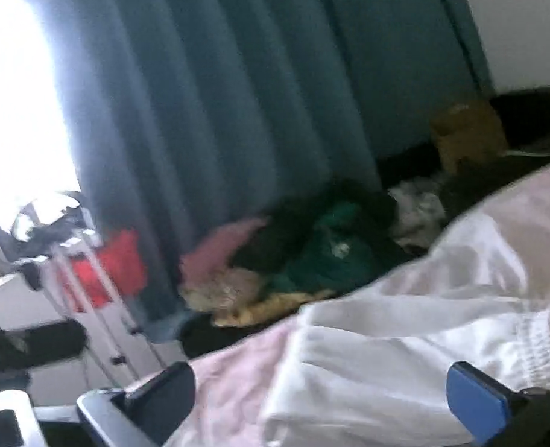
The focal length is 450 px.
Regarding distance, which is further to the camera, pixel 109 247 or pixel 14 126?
pixel 14 126

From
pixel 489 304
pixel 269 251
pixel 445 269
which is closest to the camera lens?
pixel 489 304

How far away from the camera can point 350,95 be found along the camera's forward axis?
1.774 m

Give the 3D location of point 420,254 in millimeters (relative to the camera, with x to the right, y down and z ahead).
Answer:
(424, 88, 1265)

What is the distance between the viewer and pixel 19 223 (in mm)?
1143

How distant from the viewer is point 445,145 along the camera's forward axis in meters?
1.588

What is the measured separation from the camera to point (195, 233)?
5.903ft

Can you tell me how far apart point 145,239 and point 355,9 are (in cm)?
128.3

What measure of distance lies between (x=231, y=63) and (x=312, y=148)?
47.3 cm

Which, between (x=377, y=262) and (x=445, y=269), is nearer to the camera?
(x=445, y=269)

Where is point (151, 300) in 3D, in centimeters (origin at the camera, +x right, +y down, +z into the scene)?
(-48.5, 28.8, 168.6)

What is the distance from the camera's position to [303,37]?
173.2 centimetres

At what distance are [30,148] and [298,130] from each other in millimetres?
1201

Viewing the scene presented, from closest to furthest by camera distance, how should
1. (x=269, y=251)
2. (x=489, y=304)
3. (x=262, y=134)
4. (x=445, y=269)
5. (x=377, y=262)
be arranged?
(x=489, y=304)
(x=445, y=269)
(x=377, y=262)
(x=269, y=251)
(x=262, y=134)

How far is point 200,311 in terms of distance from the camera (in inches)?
60.27

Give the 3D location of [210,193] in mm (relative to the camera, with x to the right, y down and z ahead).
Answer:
(-257, -122, 1790)

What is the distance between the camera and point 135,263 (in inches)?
56.45

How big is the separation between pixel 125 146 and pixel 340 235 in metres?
0.926

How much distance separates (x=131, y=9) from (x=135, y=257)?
39.63 inches

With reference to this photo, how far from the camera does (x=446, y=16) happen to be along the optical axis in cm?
178.0

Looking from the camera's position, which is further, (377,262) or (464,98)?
(464,98)

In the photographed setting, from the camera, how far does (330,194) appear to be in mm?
1590

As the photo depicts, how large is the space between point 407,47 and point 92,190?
144.3 cm
